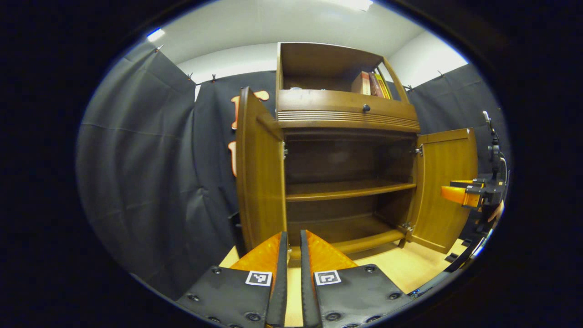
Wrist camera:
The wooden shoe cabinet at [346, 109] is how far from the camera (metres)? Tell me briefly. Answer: The z-distance from the camera to the wooden shoe cabinet at [346, 109] is 0.41 metres.
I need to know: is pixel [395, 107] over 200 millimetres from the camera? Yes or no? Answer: yes
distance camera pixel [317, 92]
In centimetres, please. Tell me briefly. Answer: Relative to the camera, pixel [317, 92] sits at a depth of 42 centimetres.
